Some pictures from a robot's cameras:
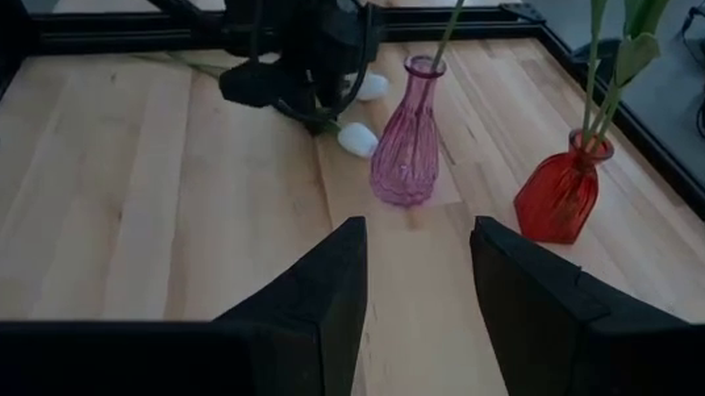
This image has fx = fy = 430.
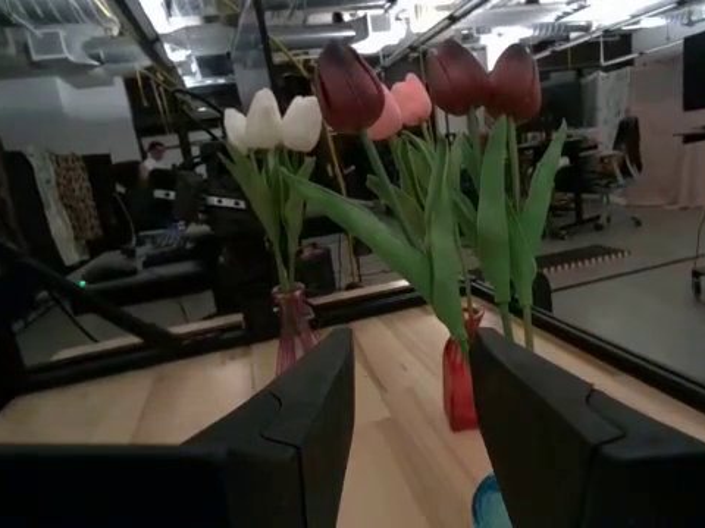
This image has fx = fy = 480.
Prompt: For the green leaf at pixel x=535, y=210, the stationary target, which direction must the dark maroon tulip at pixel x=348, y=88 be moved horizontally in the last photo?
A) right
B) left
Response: A

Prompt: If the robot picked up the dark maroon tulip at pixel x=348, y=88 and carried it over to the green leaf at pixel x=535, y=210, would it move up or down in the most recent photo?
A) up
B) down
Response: B

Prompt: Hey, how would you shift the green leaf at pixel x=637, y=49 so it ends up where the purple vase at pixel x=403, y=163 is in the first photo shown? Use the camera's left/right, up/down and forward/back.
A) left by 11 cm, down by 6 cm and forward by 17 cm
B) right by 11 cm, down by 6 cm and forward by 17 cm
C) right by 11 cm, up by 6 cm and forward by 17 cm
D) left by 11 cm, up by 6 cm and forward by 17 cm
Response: A

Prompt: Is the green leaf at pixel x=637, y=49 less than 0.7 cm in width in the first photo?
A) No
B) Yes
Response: A

